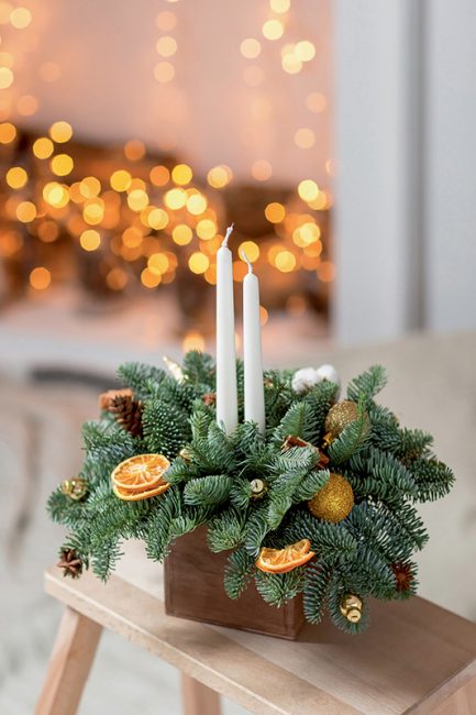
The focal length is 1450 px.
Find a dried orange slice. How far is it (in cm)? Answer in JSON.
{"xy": [285, 557], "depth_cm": 147.5}
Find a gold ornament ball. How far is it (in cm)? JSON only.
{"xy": [333, 499], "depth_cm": 151.5}
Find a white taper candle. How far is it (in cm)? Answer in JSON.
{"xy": [225, 339], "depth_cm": 156.8}
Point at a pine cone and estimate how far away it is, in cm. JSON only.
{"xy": [128, 413], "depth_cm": 165.4}
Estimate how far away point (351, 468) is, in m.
1.577
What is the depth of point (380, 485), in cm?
155.3
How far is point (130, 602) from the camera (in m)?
1.668
